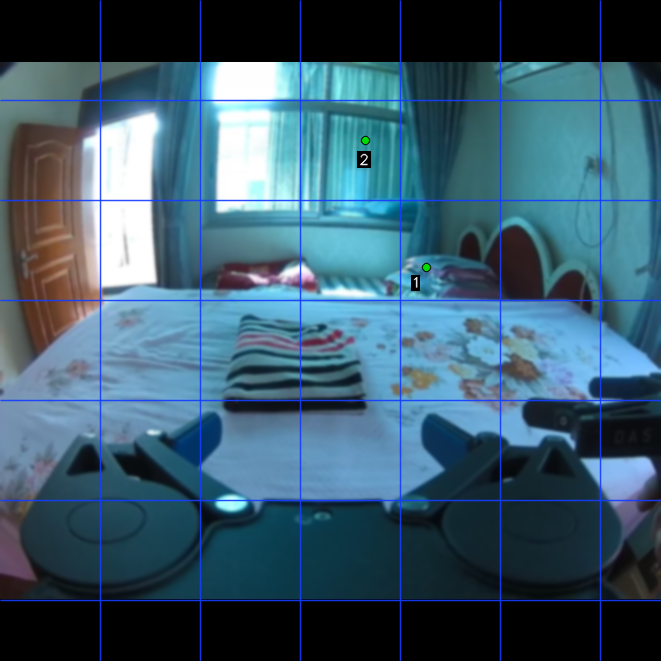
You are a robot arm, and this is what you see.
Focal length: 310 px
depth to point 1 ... 1.628 m.
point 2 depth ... 2.014 m.
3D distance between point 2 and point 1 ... 1.247 m.
